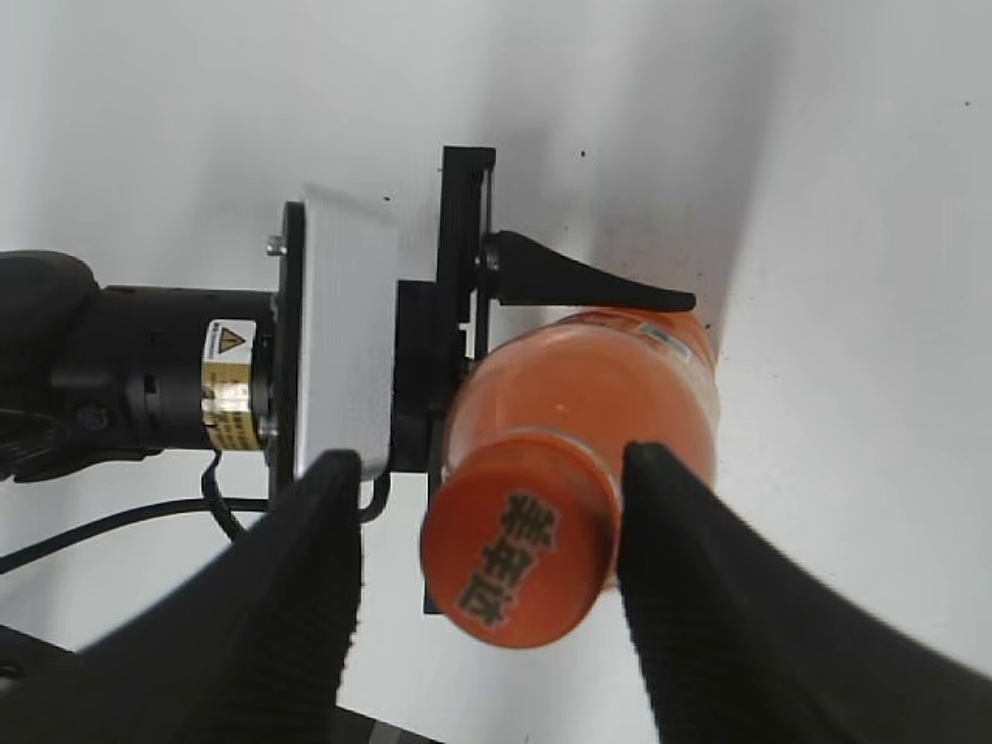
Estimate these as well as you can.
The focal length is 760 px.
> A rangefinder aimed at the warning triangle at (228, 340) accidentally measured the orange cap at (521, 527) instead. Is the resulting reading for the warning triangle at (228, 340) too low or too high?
Too low
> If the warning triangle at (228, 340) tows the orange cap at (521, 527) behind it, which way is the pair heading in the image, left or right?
Left
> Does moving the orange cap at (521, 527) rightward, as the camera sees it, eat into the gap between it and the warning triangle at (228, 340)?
No
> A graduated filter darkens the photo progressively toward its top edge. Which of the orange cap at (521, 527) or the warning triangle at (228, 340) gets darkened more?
The warning triangle
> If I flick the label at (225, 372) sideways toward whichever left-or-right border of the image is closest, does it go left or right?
Left
